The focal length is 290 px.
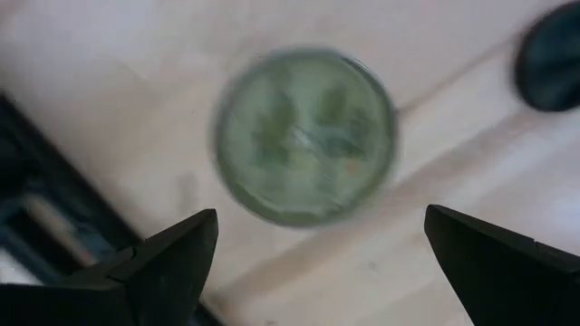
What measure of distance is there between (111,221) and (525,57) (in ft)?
1.01

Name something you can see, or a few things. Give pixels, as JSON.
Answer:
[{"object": "greenish-gold round tin", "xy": [304, 136]}]

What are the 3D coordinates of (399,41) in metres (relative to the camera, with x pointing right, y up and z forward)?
(0.069, 0.081, 0.190)

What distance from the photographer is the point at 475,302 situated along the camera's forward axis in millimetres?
82

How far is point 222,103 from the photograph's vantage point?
201 mm

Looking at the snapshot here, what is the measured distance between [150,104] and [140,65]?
26 millimetres

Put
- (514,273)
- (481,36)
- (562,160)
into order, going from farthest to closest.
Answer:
(562,160)
(481,36)
(514,273)

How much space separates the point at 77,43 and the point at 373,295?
0.960 feet

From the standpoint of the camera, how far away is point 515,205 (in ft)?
0.74

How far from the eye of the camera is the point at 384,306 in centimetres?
25.7

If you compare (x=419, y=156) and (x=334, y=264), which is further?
(x=334, y=264)

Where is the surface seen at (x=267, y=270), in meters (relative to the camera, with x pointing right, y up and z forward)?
(-0.021, -0.087, 0.245)

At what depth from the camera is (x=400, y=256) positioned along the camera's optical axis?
24.1 cm

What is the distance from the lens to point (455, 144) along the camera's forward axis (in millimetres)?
211

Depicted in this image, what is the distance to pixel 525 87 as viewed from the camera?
0.634ft

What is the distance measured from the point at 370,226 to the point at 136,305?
7.70 inches

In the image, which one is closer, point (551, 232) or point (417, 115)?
point (417, 115)

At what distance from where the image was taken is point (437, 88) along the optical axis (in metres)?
0.20
